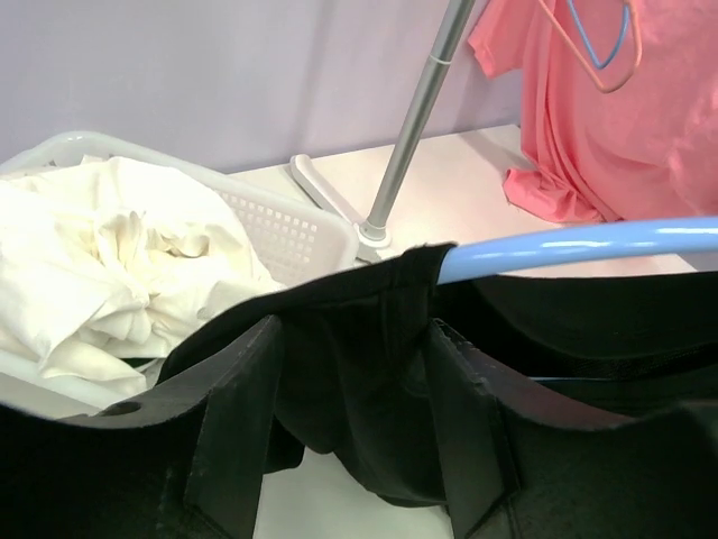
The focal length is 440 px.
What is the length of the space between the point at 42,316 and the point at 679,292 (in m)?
0.356

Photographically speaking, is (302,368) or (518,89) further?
(518,89)

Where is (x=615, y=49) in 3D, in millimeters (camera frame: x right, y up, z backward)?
(327, 287, -555)

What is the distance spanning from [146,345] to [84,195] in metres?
0.148

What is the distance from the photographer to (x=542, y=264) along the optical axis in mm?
127

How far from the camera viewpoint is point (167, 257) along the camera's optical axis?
1.323 ft

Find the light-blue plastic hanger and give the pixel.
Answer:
[583, 241]

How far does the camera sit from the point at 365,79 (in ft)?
2.146

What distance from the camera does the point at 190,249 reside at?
40.9 centimetres

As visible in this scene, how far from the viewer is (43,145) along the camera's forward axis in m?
0.447

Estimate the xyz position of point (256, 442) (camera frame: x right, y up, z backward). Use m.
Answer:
(-0.027, -0.044, -0.113)

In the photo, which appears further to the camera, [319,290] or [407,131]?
[407,131]

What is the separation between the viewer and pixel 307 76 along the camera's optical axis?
59.8cm

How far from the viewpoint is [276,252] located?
19.50 inches

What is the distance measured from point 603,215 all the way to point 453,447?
2.507ft

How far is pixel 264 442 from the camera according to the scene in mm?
123

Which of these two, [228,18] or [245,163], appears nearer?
[228,18]

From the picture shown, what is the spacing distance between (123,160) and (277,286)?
0.206 m
